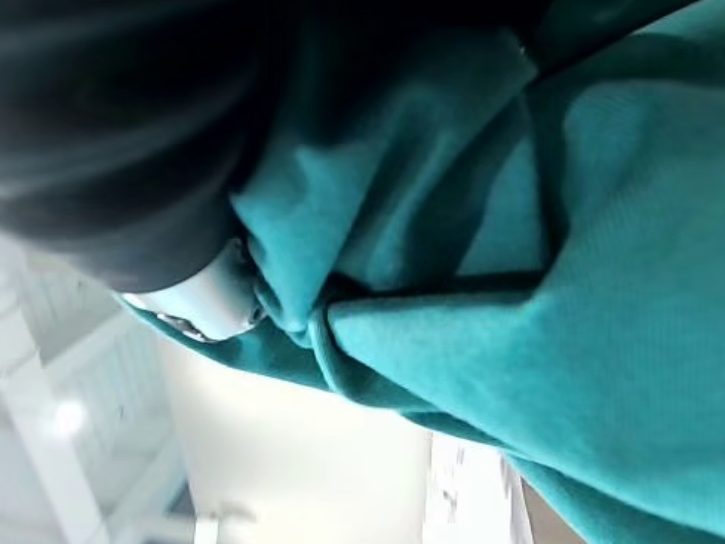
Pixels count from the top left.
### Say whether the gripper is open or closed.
The gripper's jaws can't be seen clearly enough in this view to tell whether it is open or closed.

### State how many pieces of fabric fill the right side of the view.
One

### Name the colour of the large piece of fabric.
Teal

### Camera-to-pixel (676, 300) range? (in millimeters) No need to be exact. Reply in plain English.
Close to 67 millimetres.

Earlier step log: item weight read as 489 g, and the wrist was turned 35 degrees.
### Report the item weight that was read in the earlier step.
The item weight was read as 489 g.

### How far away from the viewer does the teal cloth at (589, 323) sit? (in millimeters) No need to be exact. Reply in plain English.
I'd say 71 millimetres.

